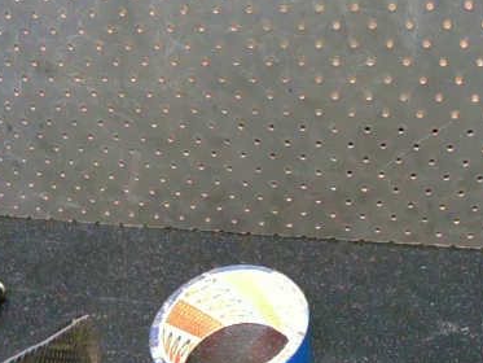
tool tip to the tape roll at pixel (232, 340), in tool frame
A rough figure will do. Spell it out.
left by two inches, down by six inches, forward by five inches
